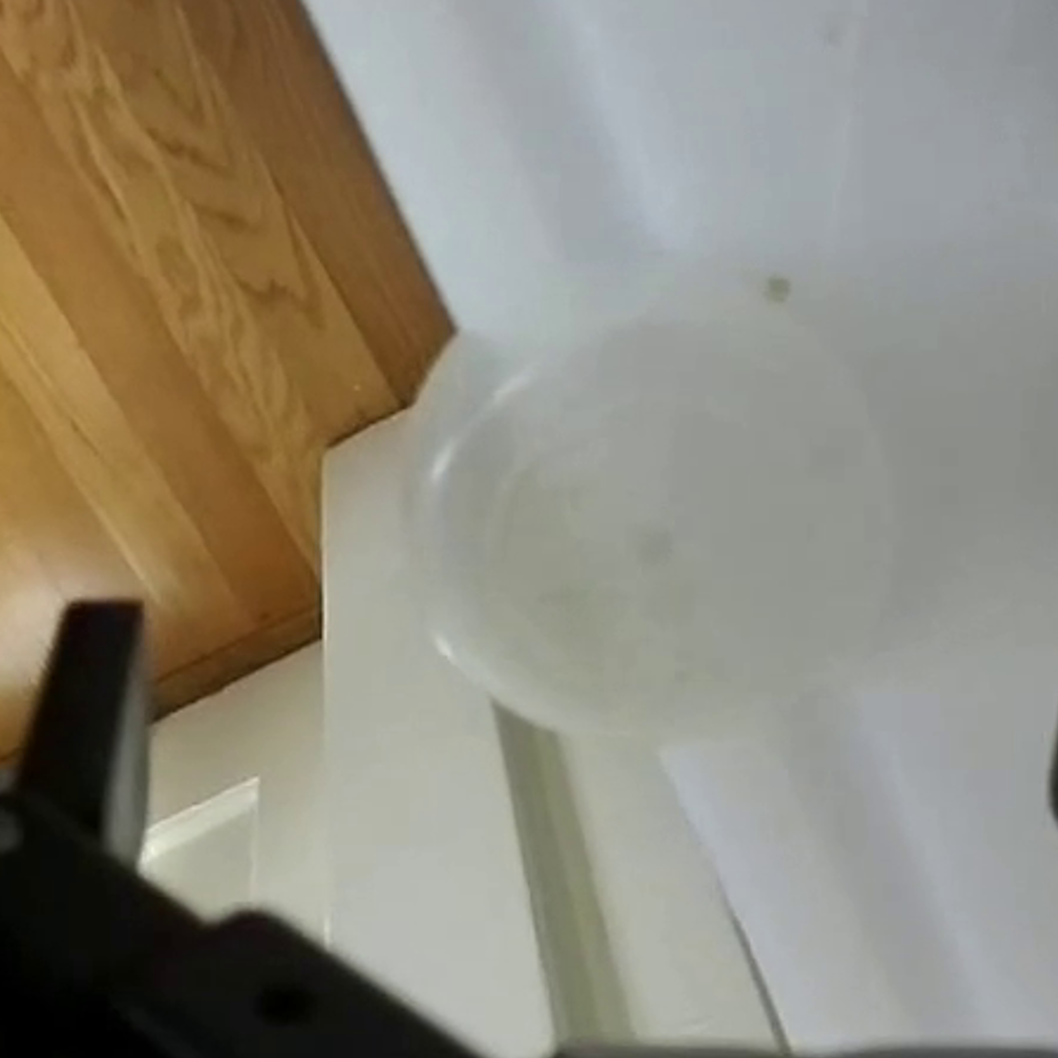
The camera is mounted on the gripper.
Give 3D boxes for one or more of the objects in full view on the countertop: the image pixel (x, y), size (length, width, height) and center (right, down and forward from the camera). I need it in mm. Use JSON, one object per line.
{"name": "clear plastic lid", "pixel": [659, 507], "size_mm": [47, 43, 20], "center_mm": [12, 0, 172]}

